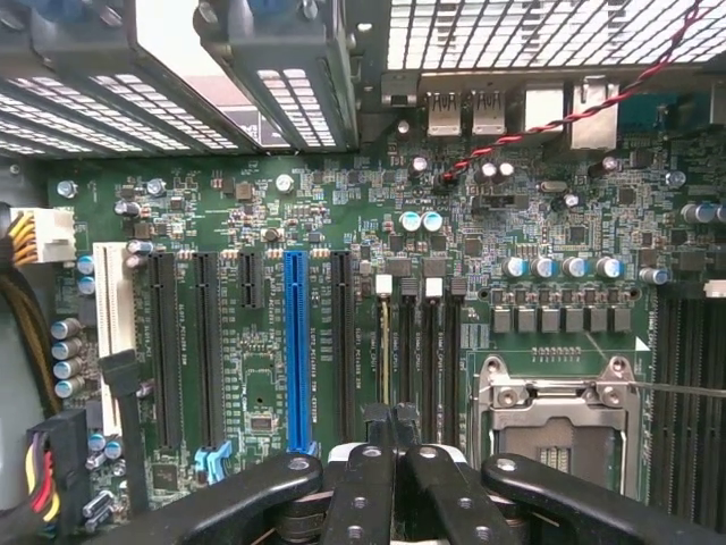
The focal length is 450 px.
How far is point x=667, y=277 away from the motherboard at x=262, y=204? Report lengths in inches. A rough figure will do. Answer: 7 inches
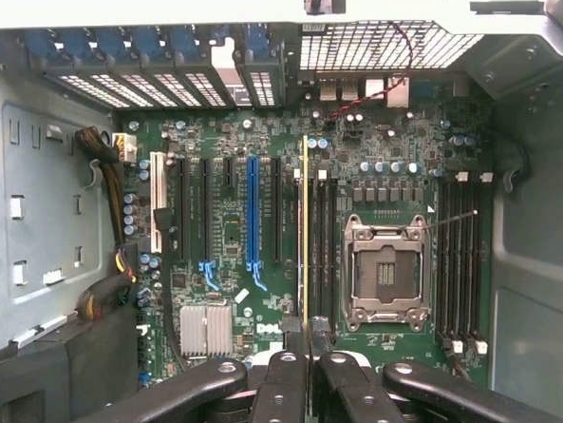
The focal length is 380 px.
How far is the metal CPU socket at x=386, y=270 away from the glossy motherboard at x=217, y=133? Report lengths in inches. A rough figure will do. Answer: 7 inches
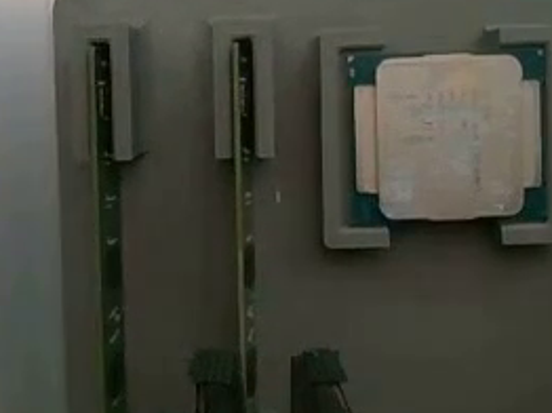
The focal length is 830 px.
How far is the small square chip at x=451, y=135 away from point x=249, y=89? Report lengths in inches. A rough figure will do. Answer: 2 inches
